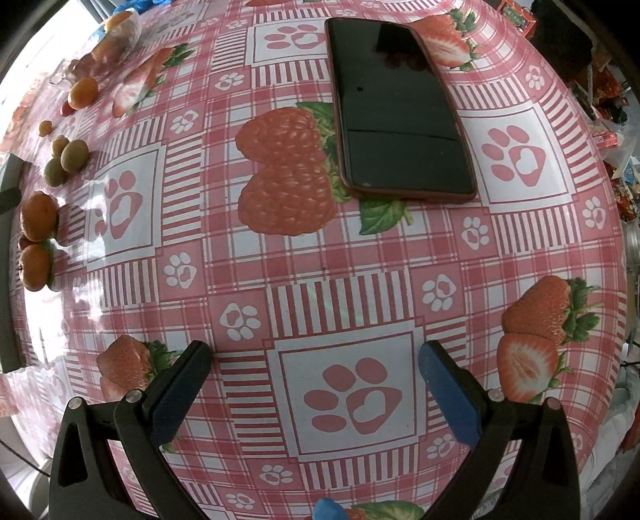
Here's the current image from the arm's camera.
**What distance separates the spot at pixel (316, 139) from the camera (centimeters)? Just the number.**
13.4

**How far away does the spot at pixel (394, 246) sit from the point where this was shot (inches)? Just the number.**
5.2

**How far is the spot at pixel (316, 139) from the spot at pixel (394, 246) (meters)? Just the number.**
0.080

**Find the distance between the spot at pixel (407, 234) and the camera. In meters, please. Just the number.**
0.131

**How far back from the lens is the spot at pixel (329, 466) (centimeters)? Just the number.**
12.2

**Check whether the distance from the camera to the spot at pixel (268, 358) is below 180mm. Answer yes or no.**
yes

